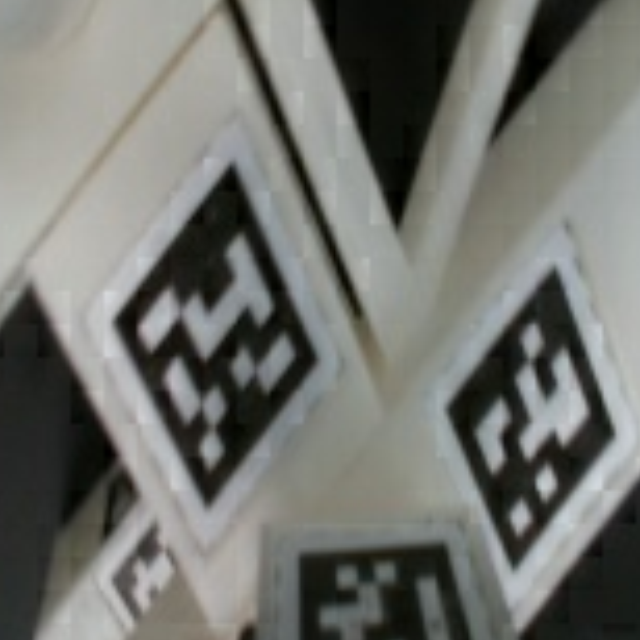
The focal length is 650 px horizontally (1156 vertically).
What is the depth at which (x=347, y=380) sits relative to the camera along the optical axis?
97 mm

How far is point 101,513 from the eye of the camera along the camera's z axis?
0.571ft

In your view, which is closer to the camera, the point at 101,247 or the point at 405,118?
the point at 101,247

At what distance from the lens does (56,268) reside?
3.47 inches

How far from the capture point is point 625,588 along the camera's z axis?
0.689ft

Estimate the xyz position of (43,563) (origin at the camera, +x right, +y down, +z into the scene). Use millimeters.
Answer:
(-79, 39, 190)

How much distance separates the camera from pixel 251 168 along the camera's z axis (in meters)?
0.090

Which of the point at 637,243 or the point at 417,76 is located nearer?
the point at 637,243

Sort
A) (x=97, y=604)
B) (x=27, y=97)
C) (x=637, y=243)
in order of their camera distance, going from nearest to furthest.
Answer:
(x=27, y=97)
(x=637, y=243)
(x=97, y=604)

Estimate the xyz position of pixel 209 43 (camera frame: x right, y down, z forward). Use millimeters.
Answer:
(-14, -20, 87)

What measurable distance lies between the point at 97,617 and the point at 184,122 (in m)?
0.099

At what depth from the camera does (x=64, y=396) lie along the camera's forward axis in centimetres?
18.5

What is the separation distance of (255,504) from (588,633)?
6.09 inches

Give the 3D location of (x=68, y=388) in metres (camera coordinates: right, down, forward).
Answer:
(-0.070, 0.011, 0.185)

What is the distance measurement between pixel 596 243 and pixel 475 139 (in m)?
0.021

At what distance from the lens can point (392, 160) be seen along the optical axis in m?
0.182

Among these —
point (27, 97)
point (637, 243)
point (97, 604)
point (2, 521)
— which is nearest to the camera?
point (27, 97)

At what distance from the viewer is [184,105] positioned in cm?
8.8

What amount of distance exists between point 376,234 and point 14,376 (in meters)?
0.125

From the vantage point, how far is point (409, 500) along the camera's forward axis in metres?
0.102

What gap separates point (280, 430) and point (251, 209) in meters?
0.019

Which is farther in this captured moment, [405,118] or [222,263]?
[405,118]

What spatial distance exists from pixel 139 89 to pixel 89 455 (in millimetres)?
117
